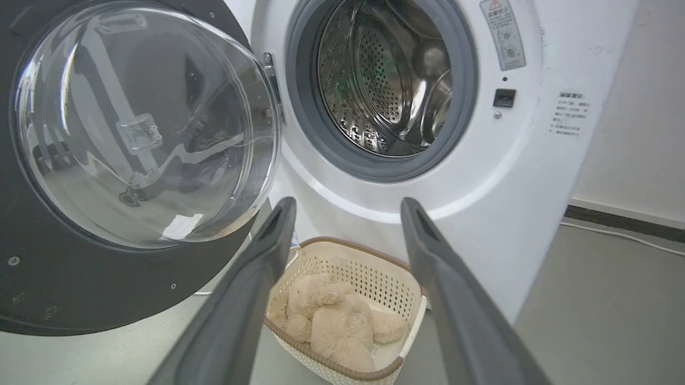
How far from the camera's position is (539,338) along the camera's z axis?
0.521 meters

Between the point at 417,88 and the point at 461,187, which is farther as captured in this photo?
the point at 417,88

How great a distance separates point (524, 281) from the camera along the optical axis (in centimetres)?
40.1

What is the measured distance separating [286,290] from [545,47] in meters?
0.577

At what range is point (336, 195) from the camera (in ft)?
1.898

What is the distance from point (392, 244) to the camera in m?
0.529

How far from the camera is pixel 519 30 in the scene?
27.6 cm

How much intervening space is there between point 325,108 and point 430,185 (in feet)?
0.931

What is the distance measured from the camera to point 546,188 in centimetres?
32.0

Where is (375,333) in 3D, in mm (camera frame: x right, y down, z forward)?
(72, 285, 515)

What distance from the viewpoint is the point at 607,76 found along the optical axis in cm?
24.0

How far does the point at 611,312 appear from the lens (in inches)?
21.32

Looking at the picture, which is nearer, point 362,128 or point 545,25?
point 545,25

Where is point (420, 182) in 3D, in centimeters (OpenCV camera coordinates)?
(13.7, -1.3, 44.5)

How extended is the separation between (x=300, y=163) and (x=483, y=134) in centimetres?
37.6

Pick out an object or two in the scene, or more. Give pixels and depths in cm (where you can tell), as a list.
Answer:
- door (53, 288)
- machine (534, 160): 31.3 cm

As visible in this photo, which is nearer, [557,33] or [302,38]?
[557,33]

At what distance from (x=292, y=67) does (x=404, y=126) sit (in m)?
0.444
